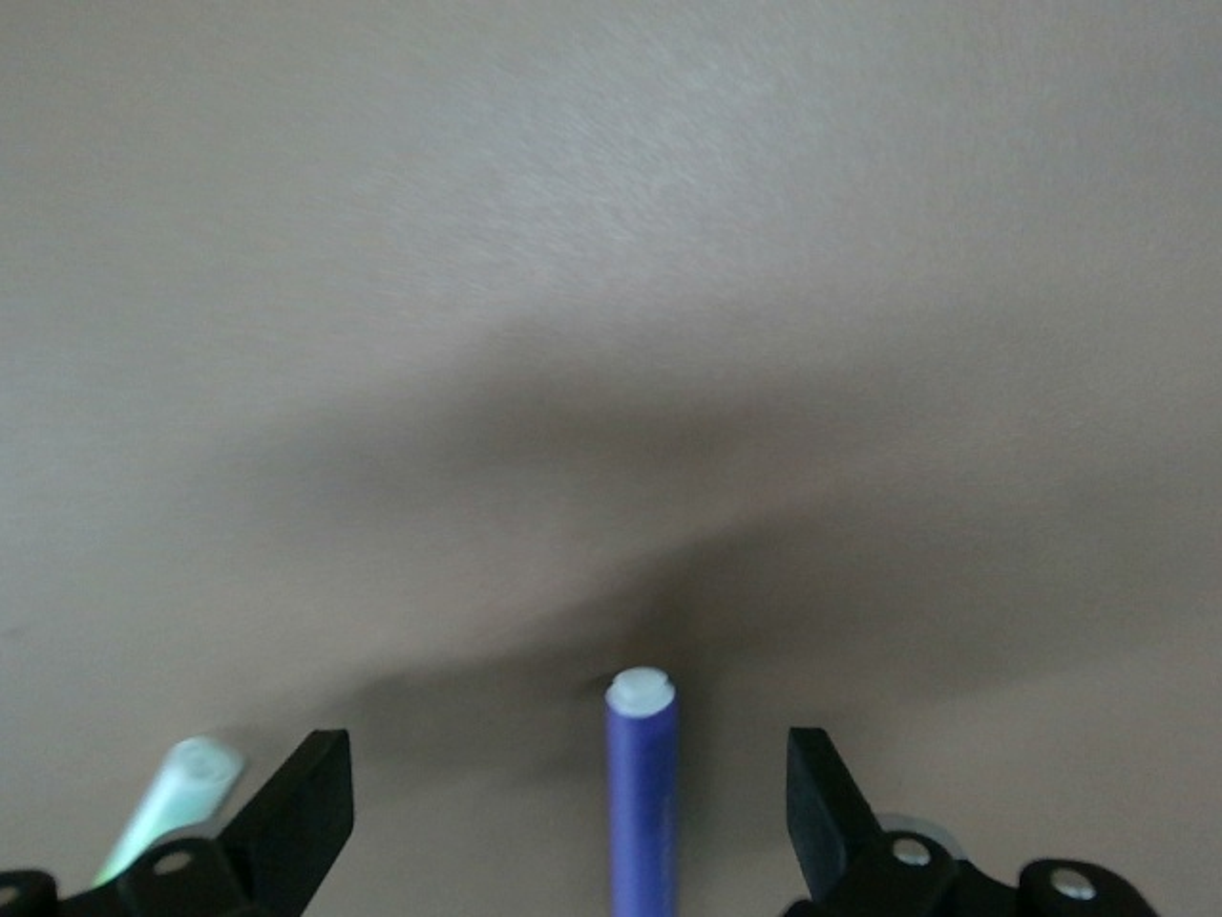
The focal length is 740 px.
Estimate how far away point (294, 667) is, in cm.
17.4
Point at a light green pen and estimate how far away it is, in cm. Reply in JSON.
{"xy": [201, 768], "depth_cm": 17.8}
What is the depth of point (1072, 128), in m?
0.15
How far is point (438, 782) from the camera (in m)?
0.18
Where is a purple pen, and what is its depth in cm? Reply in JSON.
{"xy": [642, 707], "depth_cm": 16.3}
